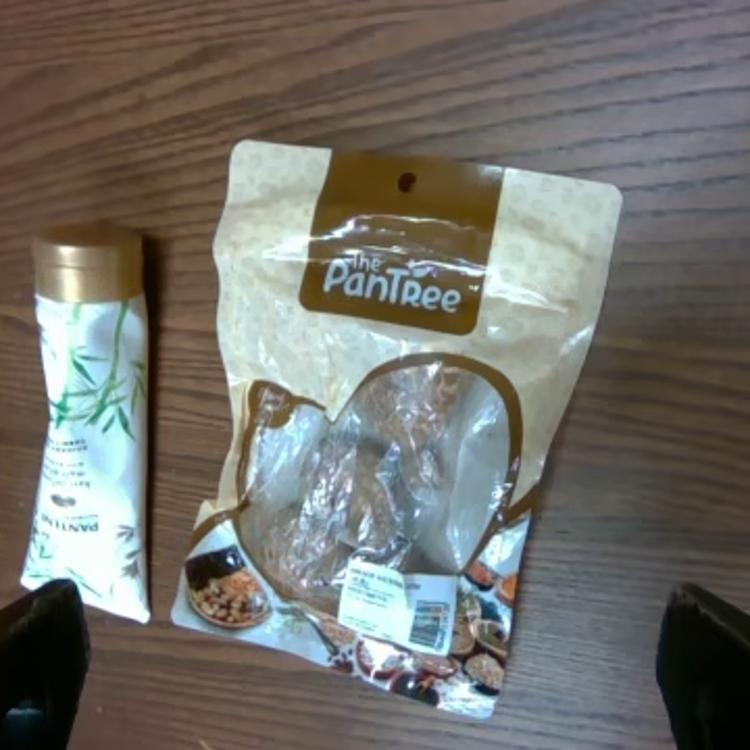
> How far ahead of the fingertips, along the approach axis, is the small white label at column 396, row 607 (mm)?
146mm in the pointing direction.
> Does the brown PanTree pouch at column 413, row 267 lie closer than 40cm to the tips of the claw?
yes
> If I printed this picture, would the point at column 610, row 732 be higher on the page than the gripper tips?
No.
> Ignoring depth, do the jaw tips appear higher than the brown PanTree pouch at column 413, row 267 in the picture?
No.
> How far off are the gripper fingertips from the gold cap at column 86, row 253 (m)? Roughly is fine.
0.25m away.
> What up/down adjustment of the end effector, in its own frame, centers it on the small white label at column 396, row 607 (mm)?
Move the gripper 138mm down.
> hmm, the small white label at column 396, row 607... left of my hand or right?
The small white label at column 396, row 607? right.
